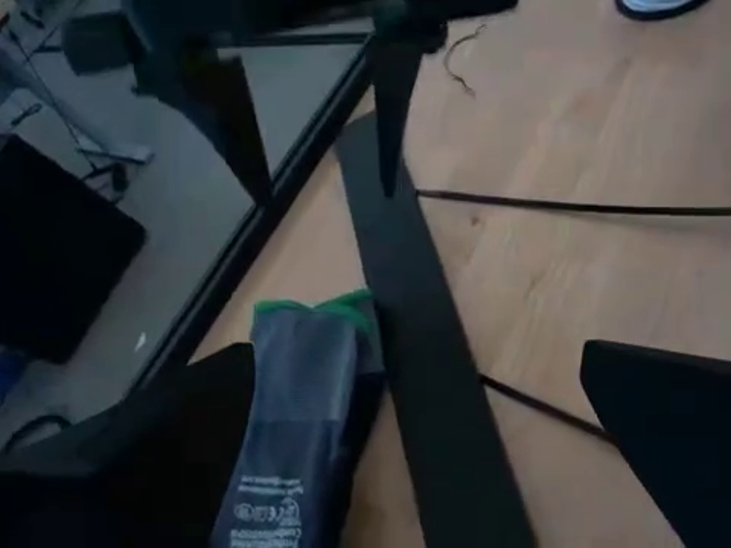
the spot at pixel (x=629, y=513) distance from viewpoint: 8 in
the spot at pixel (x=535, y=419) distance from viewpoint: 10 in
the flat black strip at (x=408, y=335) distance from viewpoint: 12 in
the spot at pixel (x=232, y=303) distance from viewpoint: 15 in
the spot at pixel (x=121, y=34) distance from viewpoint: 8 in
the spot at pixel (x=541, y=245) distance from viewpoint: 12 in
